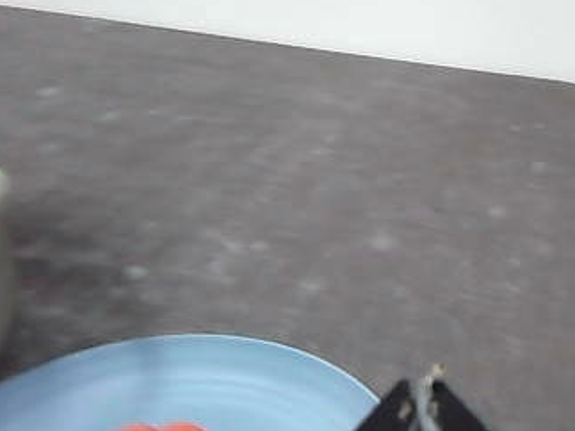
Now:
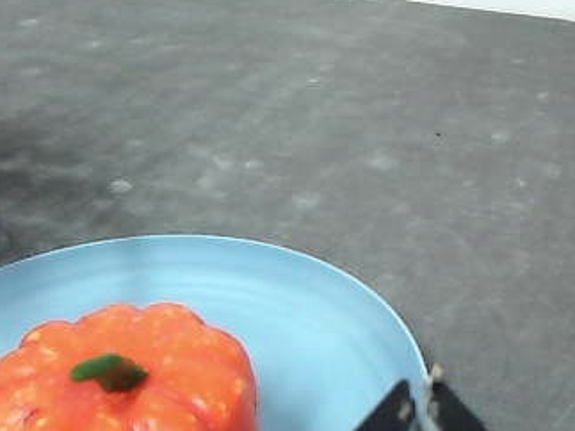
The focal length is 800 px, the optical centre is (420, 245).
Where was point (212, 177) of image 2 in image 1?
[223, 261]
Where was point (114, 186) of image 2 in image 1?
[129, 272]
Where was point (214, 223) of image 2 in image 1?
[224, 311]
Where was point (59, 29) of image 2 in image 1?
[76, 100]
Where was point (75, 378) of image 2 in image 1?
out of view
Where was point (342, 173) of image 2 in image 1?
[345, 254]
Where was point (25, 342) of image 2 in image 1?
out of view
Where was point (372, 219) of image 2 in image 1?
[373, 304]
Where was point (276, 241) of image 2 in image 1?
[282, 329]
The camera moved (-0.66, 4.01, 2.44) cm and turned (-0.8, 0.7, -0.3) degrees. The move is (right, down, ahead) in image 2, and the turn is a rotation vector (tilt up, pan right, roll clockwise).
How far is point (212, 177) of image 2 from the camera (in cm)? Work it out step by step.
In image 1: (223, 261)
Lens distortion: small
Corrected for the turn = (223, 261) rotated by (0.8, -0.7, 0.3) degrees = (213, 249)
Disparity in y = 249 - 177 = 72 px
Pixels from centre = 249 - 245 = 4 px
Depth = (focal length * move down - pixels from centre * move ahead) / disparity = (800 * 4.01 - 4 * 2.44) / 72 = (3208 - 9.76) / 72 = 3198.24 / 72 = 44.4 cm
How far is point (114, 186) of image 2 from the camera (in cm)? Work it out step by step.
In image 1: (129, 272)
Lens distortion: small
Corrected for the turn = (129, 272) rotated by (0.8, -0.7, 0.3) degrees = (118, 259)
Disparity in y = 259 - 186 = 73 px
Pixels from centre = 259 - 245 = 14 px
Depth = (focal length * move down - pixels from centre * move ahead) / disparity = (800 * 4.01 - 14 * 2.44) / 73 = (3208 - 34.16) / 73 = 3173.84 / 73 = 43.5 cm
